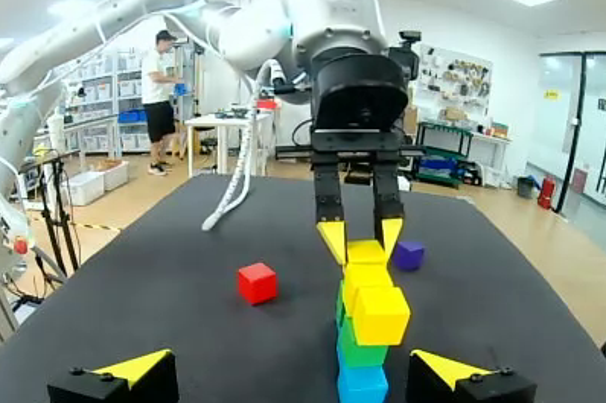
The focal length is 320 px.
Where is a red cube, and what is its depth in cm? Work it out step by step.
Location: (255, 280)
Edge pixels: (257, 263), (257, 303)
Size in the image = 303 - 263 = 40 px
Actual size ≈ 4.2 cm
Distance from the camera = focal length * actual size / size in the image = 320 * 4.2 / 40 = 33.6 cm
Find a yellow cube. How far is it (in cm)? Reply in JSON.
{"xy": [379, 315], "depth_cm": 19.6}
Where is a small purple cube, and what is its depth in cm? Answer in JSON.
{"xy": [407, 254], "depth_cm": 40.7}
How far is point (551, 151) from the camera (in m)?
3.563
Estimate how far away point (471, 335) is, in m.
0.300
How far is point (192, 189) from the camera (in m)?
0.645
